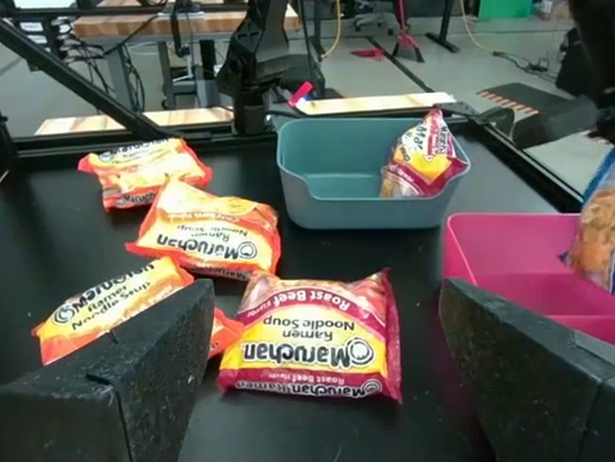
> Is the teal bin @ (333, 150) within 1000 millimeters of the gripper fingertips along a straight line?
Yes
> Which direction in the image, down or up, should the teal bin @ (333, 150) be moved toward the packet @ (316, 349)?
down
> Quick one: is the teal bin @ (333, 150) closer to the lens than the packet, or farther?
farther
